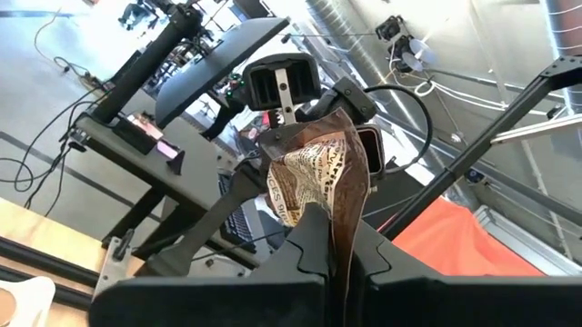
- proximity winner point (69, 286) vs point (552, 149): Point (69, 286).
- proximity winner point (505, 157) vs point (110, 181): Point (110, 181).
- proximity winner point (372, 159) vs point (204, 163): Point (372, 159).
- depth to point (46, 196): 5.1ft.
